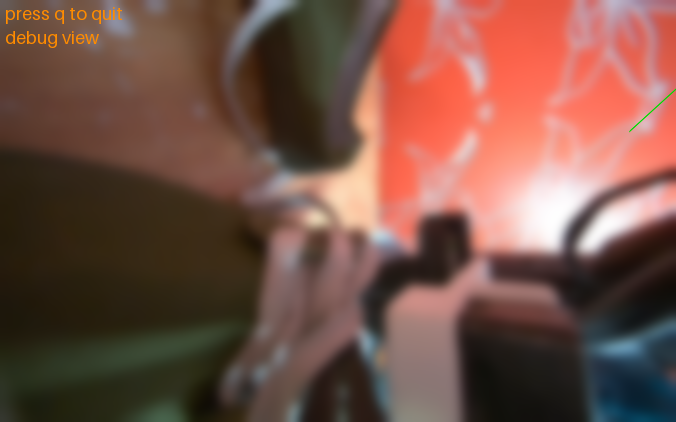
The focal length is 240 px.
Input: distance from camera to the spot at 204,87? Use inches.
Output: Depth: 5.1in.
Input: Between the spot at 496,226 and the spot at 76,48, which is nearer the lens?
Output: The spot at 76,48, I think.
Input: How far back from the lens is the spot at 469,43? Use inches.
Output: Roughly 21.6in from the viewpoint.
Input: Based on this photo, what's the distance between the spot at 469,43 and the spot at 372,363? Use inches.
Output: Roughly 29.4in in a straight line.
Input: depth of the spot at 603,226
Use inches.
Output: 22.7in or so.
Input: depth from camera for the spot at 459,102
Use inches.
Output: The spot at 459,102 sits about 23.3in away.
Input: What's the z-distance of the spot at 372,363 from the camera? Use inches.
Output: Roughly 22.6in.
